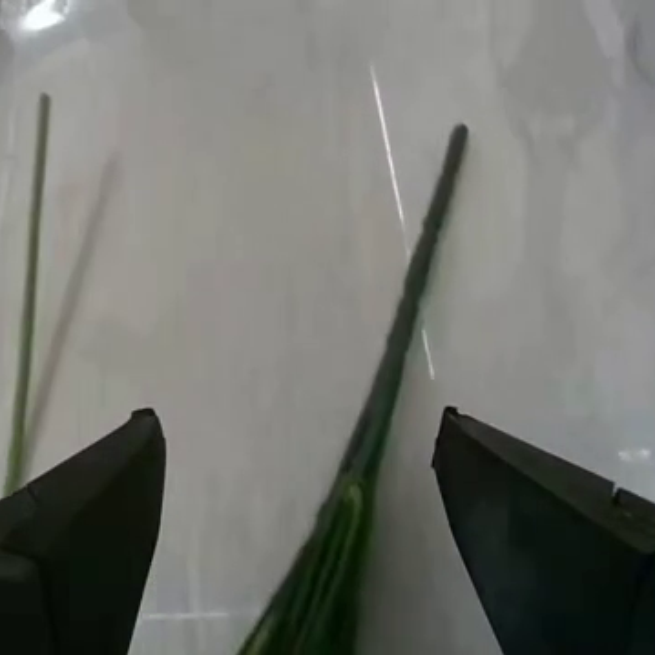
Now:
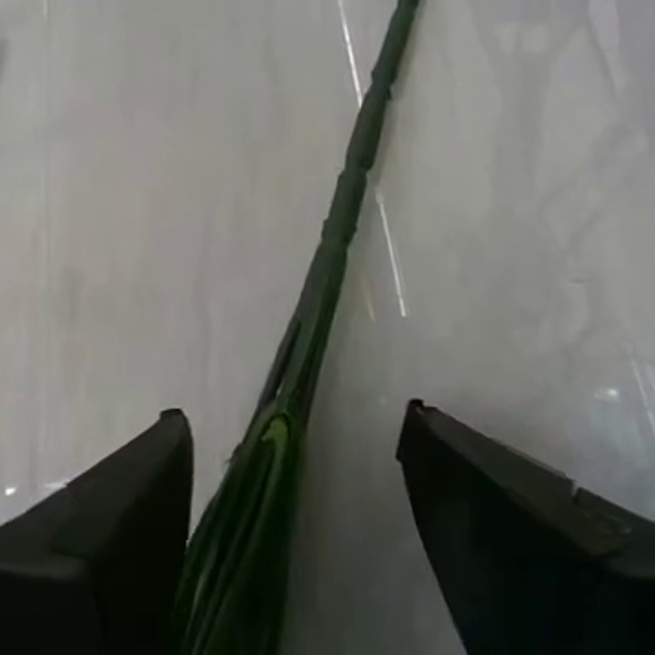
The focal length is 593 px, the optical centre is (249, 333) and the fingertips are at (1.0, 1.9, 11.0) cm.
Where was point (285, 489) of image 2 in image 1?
[359, 544]
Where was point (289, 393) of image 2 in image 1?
[362, 465]
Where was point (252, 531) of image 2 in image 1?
[332, 582]
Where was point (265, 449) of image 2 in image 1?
[345, 509]
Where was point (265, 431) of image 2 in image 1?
[345, 494]
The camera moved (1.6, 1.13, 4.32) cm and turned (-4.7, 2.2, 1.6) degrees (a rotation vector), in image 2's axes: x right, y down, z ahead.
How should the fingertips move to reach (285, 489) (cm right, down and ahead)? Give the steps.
In image 1: (359, 544)
Lens distortion: small
Corrected for the turn = (359, 544) rotated by (4.7, -2.2, -1.6) degrees = (338, 487)
Parallax in x = 338 - 285 = 53 px
Pixels from centre = 338 - 249 = 89 px
Depth = (focal length * move right - pixels from centre * move ahead) / parallax = (593 * 1.6 - 89 * 4.32) / 53 = (948.8 - 384.48) / 53 = 564.32 / 53 = 10.6 cm
Right of the camera = (x - centre x) * depth / focal length = (285 - 249) * 10.6 / 593 = 0.6 cm
Down from the camera = (y - centre y) * depth / focal length = (489 - 333) * 10.6 / 593 = 2.8 cm
From the fingertips = (right, down, depth) - fingertips = (0.6, 2.8, 10.6) - (1.0, 1.9, 11.0) = (-0.4, 0.9, -0.4) cm
If I closed now, would that point be between the fingertips? yes
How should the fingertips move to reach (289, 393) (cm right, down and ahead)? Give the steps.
In image 1: (362, 465)
Lens distortion: small
Corrected for the turn = (362, 465) rotated by (4.7, -2.2, -1.6) degrees = (340, 411)
Parallax in x = 340 - 289 = 51 px
Pixels from centre = 340 - 249 = 91 px
Depth = (focal length * move right - pixels from centre * move ahead) / parallax = (593 * 1.6 - 91 * 4.32) / 51 = (948.8 - 393.12) / 51 = 555.68 / 51 = 10.9 cm
Right of the camera = (x - centre x) * depth / focal length = (289 - 249) * 10.9 / 593 = 0.7 cm
Down from the camera = (y - centre y) * depth / focal length = (393 - 333) * 10.9 / 593 = 1.1 cm
From the fingertips = (right, down, depth) - fingertips = (0.7, 1.1, 10.9) - (1.0, 1.9, 11.0) = (-0.3, -0.8, -0.1) cm
If I closed now, would that point be between the fingertips? yes
